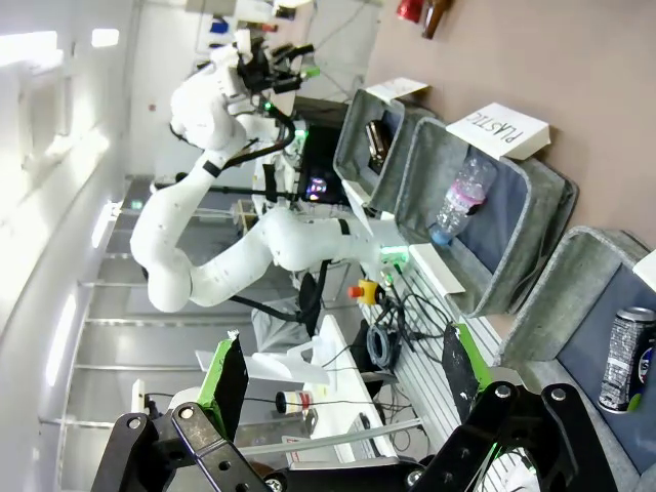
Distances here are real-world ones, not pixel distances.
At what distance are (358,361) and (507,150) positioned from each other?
1.092 m

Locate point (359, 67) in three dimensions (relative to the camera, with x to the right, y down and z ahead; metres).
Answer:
(0.215, -1.304, 2.400)

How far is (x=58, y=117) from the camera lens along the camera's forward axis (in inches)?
92.02

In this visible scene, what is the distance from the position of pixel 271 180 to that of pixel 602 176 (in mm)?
2079

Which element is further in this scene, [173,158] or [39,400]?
[173,158]

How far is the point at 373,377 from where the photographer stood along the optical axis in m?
1.395

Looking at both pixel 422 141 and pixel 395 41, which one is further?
pixel 395 41

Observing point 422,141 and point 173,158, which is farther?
point 173,158

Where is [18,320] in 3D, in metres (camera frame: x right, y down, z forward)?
(-2.104, 0.454, 1.898)

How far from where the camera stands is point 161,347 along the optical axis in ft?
10.394

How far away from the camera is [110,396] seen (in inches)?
101.12

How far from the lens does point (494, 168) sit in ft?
1.819

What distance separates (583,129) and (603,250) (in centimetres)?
16.7

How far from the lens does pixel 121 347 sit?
117.28 inches

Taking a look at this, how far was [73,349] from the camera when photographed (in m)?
2.690

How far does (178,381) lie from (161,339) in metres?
0.486

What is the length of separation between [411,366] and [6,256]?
7.604 ft

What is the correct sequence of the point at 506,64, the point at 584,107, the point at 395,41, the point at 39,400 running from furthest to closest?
the point at 39,400
the point at 395,41
the point at 506,64
the point at 584,107

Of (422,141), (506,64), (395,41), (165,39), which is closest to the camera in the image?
(506,64)

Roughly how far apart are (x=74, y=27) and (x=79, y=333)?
2724 mm

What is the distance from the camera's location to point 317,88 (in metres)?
2.471

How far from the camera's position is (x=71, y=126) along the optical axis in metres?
2.631

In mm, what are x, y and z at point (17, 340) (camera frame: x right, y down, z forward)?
(-2083, 585, 1846)
